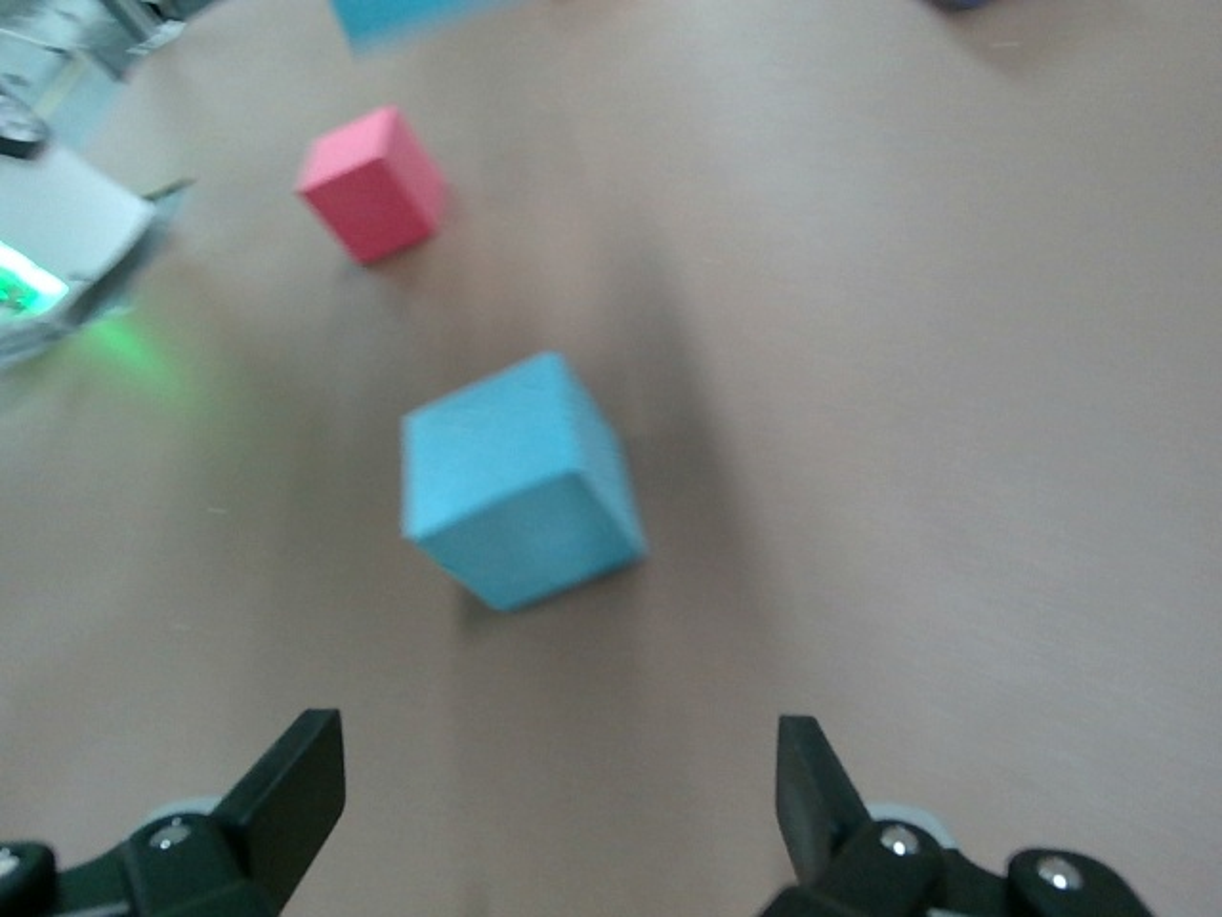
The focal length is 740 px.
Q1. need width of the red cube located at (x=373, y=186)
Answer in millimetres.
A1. Approx. 80 millimetres.

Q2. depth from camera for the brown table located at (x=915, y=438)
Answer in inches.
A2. Approx. 10.4 inches.

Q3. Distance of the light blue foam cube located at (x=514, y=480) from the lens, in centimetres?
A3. Approx. 24.0 centimetres.

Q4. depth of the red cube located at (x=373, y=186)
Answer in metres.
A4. Approx. 0.447 metres.

